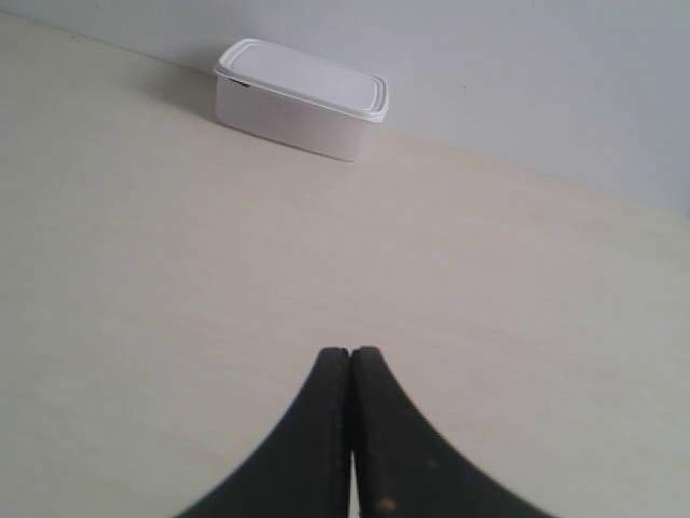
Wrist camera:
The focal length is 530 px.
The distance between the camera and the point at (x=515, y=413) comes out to 350 mm.
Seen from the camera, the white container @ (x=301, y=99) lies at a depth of 548 mm.
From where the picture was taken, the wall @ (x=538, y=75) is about 601 mm away.
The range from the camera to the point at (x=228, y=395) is 306 mm.
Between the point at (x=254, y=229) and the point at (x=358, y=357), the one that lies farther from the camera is the point at (x=254, y=229).
